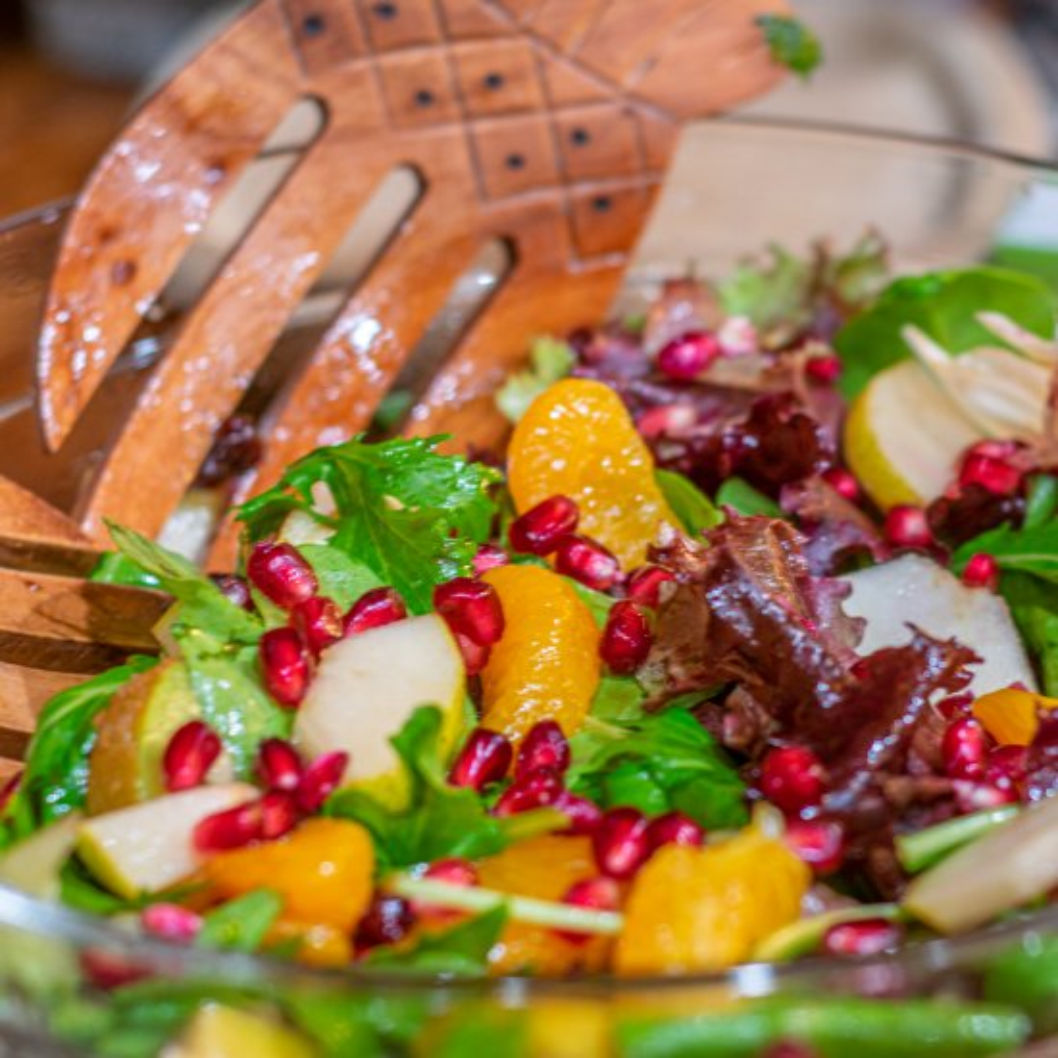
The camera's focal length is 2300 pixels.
**Would you say the pear slice at (381, 699) sits under 60 cm away from the camera? Answer yes or no.**
Yes

**Need depth of the pomegranate seed at (285, 666) from the camera. Round it.**
Its depth is about 32 cm.

**How much distance separates the camera from the salad greens at (387, 508)? Round it.**
That's 36 cm.

